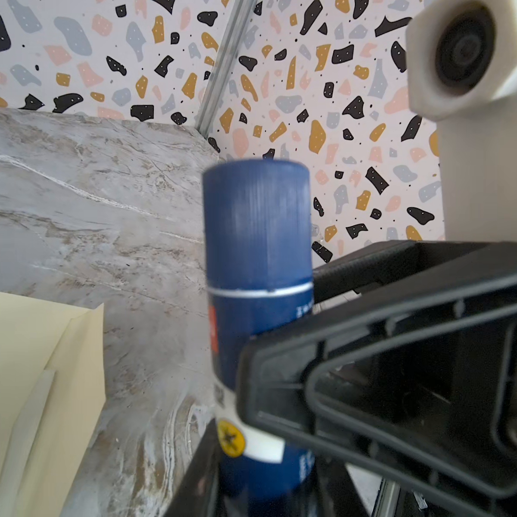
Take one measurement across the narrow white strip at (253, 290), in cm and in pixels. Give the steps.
Physical span ≈ 2.3 cm
Opposite edges: (210, 293), (311, 288)
Span in the image = sqrt((311 - 210)^2 + (293 - 288)^2) = 101 px
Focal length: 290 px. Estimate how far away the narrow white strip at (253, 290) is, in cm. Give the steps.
Depth = focal length * physical span / span in the image = 290 * 2.3 / 101 = 6.6 cm
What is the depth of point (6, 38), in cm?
40.5
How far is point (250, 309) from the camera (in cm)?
6.1
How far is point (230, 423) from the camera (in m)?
0.064
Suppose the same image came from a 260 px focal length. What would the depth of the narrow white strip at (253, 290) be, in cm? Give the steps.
Depth = focal length * physical span / span in the image = 260 * 2.3 / 101 = 5.9 cm
